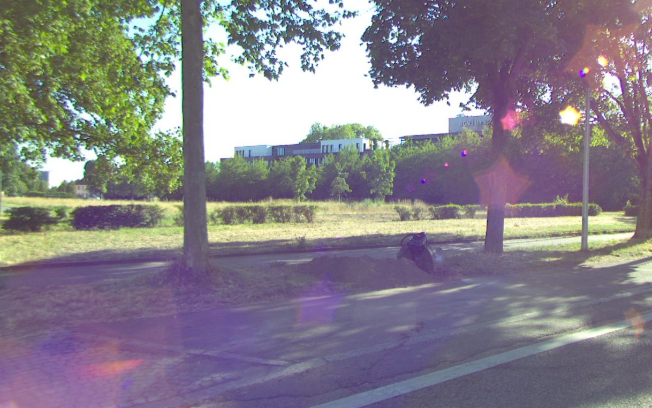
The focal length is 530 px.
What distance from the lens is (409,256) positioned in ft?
35.6

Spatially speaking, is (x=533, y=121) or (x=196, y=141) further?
(x=533, y=121)

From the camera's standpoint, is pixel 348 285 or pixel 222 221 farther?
pixel 222 221

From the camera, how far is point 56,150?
21.9m

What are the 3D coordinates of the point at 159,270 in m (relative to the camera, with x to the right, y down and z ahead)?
(-2.57, 0.99, 8.53)

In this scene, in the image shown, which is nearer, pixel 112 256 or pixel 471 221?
pixel 112 256

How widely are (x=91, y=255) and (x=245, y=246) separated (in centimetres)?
345

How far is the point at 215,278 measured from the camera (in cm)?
825

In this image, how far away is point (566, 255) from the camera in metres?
13.5

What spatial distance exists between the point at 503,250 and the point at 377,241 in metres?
3.83

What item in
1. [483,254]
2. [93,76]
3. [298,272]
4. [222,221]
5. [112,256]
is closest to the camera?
[298,272]

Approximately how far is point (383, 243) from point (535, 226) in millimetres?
9161

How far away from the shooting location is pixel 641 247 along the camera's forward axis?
15.8 meters

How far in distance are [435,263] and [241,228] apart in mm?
8583

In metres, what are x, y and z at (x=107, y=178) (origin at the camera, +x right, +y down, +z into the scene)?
(-8.67, -1.00, 22.18)

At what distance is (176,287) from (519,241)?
505 inches

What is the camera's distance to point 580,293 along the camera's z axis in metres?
8.68

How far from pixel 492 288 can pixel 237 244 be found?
685 centimetres

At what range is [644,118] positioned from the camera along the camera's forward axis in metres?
18.3

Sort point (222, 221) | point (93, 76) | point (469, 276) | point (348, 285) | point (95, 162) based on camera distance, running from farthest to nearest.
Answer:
1. point (95, 162)
2. point (222, 221)
3. point (93, 76)
4. point (469, 276)
5. point (348, 285)

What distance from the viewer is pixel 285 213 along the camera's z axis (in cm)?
2174

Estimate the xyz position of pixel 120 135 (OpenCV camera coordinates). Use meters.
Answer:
(-6.56, -2.11, 17.77)

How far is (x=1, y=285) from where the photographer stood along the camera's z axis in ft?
27.2
